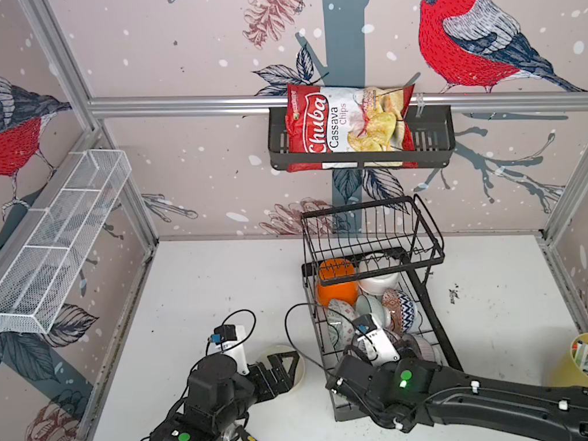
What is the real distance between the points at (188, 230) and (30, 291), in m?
0.572
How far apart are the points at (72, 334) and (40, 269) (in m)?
0.232
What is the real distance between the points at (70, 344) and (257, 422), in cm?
44.2
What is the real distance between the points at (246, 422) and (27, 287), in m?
0.443
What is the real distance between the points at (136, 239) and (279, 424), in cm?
70.5
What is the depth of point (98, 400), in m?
0.973
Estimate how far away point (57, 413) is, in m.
0.863
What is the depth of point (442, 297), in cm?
109.8
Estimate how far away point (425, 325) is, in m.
1.010
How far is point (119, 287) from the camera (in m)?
1.146
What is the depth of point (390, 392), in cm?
56.6
